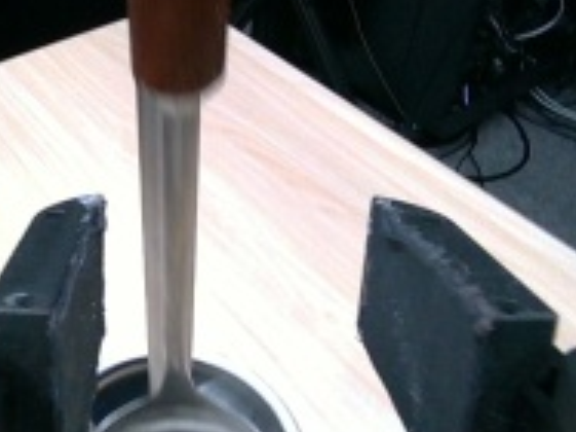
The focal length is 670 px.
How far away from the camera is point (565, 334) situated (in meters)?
0.449

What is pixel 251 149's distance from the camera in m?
0.545

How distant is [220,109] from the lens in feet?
1.900

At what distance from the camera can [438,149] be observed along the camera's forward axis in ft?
5.678

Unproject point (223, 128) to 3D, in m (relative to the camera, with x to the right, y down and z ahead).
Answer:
(-0.055, -0.074, 0.561)

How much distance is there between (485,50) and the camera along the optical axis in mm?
1601

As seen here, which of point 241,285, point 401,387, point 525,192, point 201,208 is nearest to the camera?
point 401,387

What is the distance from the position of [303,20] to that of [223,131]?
100.2cm

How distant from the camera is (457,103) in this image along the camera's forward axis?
1.623 m

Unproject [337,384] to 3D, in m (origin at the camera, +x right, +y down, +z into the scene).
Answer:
(0.027, 0.098, 0.404)

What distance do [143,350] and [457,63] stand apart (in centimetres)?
125.8

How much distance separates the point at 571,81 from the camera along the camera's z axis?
1.937 metres

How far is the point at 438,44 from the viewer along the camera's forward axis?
1514 mm

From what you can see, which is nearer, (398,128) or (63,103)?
(63,103)

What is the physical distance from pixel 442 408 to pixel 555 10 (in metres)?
1.743

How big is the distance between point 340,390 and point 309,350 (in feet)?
0.099

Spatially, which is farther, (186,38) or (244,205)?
(244,205)

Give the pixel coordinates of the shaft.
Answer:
(174, 211)
